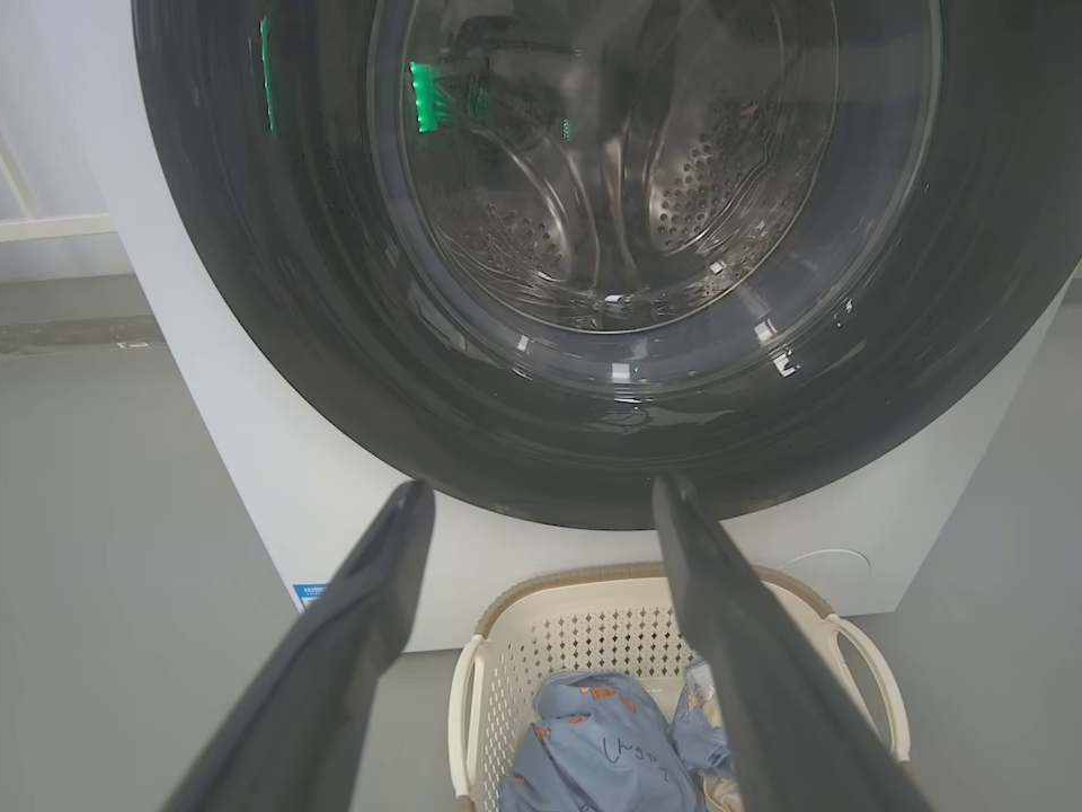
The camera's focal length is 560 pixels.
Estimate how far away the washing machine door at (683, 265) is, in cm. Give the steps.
True size ≈ 46.0 cm
Endpoints: (204, 265), (1076, 265)
Apparent size = 1076 - 204 = 872 px
Depth = focal length × true size / apparent size = 560 × 46.0 / 872 = 29.5 cm
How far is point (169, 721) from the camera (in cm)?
49.3
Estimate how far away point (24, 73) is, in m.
0.856
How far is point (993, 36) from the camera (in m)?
0.247
